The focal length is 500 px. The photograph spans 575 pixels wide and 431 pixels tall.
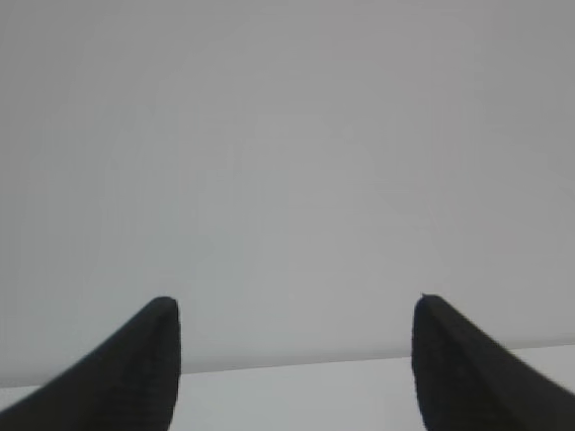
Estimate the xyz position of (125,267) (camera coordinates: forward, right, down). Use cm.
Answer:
(64.7, -21.0, 6.7)

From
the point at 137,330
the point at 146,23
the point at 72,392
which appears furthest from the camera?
the point at 146,23

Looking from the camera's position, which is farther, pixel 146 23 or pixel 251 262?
pixel 251 262

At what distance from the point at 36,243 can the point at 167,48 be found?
0.283 meters

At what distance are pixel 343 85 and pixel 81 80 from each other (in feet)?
0.952

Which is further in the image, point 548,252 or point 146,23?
point 548,252

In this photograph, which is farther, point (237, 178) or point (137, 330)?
point (237, 178)

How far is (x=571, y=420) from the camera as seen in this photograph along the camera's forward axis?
72 mm

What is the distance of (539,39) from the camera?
22.87 inches

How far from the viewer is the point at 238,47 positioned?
545mm

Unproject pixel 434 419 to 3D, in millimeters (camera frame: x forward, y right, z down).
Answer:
(102, 30, 41)

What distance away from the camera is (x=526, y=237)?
0.693 m

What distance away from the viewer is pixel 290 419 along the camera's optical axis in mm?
609

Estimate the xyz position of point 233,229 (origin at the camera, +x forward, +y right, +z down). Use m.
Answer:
(0.645, -0.070, 0.018)

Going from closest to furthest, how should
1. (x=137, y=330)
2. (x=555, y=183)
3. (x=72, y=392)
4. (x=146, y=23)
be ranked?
1. (x=72, y=392)
2. (x=137, y=330)
3. (x=146, y=23)
4. (x=555, y=183)

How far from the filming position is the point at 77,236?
2.008 ft

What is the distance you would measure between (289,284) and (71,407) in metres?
0.620

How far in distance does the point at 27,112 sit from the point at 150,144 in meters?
0.130

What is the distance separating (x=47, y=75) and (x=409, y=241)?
48.3 centimetres

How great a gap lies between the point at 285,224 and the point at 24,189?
12.24 inches

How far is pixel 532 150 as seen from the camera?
2.096ft

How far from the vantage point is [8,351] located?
2.186 ft

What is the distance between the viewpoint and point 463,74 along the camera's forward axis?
588 mm
